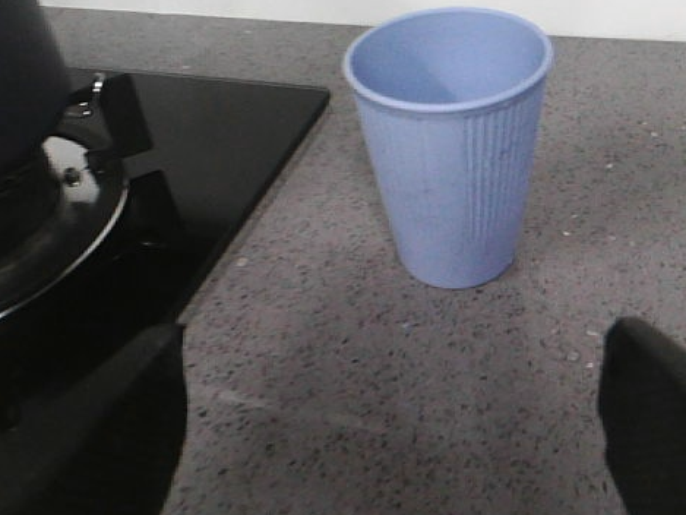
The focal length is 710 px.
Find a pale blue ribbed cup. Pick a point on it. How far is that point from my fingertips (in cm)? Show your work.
Where the fingertips would meet: at (403, 373), depth ≈ 11.7 cm
Pale blue ribbed cup: at (446, 81), depth ≈ 32.5 cm
Ahead = object depth - fingertip depth = 32.5 - 11.7 = 20.8 cm
Right of the fingertips ≈ 2.1 cm
Down from the fingertips ≈ -7.6 cm
Straight-line distance = √(ahead² + right² + down²) = √(20.8² + 2.1² + (-7.6)²) = 22.2 cm
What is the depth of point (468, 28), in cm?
31.2
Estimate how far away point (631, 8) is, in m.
0.50
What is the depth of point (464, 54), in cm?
31.7
